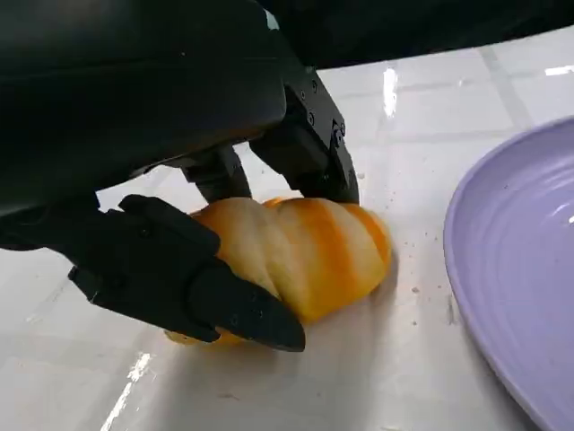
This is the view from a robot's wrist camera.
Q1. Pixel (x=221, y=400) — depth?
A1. about 0.14 m

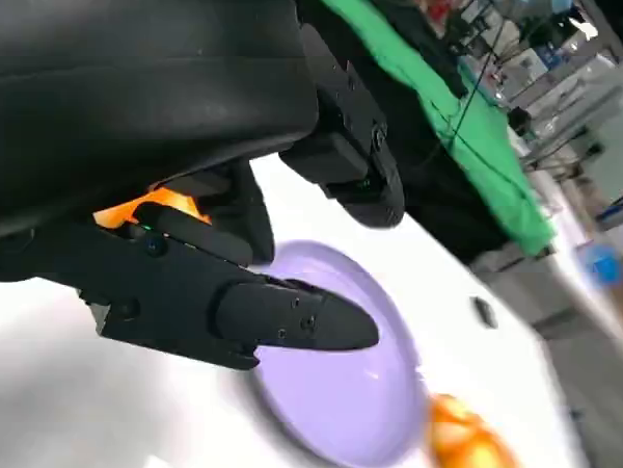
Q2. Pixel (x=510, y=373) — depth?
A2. about 0.61 m

